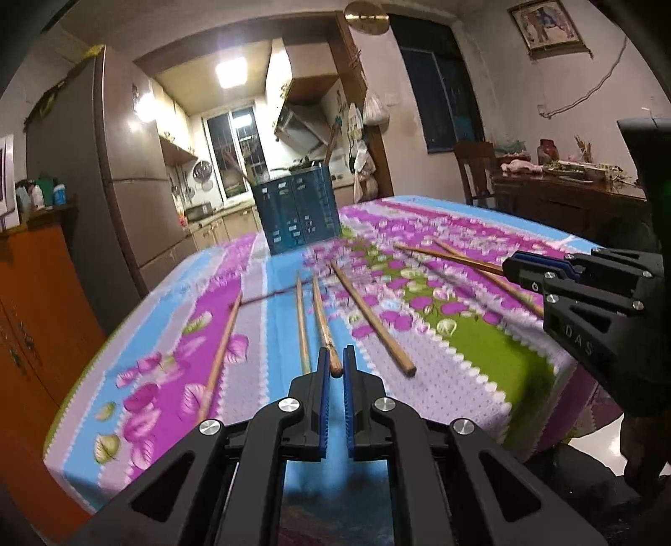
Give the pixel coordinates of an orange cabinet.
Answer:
(37, 301)

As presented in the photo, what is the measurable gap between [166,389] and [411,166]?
182.4 centimetres

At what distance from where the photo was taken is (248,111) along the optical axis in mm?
2997

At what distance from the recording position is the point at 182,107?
2234mm

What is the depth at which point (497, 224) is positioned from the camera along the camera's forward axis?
1.265 ft

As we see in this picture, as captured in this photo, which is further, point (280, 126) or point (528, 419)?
point (280, 126)

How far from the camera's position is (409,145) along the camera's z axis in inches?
60.83

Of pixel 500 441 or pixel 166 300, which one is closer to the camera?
pixel 500 441

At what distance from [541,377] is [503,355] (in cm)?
3.3

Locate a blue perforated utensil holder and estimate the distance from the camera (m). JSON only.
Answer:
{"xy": [296, 216], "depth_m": 0.463}

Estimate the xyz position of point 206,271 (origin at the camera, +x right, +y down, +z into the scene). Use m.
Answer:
(-0.281, -0.032, 0.516)

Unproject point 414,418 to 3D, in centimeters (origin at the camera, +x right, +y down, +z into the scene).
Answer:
(2.5, 4.1, 7.1)

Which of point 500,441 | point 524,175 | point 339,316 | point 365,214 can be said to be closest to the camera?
point 500,441

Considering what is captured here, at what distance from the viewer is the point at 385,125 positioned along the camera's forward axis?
1443 mm

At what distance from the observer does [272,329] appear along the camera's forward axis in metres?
0.248

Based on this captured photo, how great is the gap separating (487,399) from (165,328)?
1.232ft

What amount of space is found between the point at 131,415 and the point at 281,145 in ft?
12.386

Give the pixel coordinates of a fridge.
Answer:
[122, 175]

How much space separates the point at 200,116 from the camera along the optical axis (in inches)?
107.67

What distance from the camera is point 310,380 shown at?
0.319 ft

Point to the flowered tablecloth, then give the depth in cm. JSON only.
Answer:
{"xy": [483, 368], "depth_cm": 14.1}
